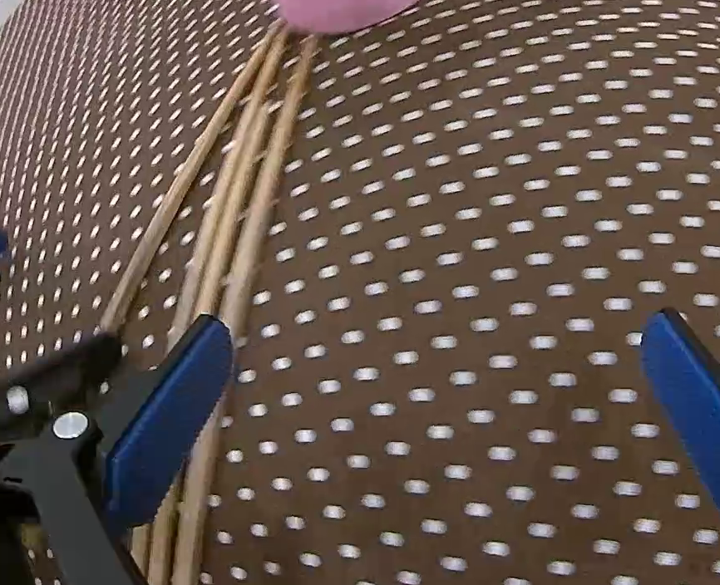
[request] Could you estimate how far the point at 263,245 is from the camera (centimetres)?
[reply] Around 17.5 centimetres.
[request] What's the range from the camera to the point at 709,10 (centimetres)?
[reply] Around 15.7 centimetres.
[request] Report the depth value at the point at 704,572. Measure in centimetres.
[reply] Around 9.8 centimetres.
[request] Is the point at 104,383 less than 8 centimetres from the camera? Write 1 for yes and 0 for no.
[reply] 0
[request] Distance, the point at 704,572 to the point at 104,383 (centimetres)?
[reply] Around 18.6 centimetres.
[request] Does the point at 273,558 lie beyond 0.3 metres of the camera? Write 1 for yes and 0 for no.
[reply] 0
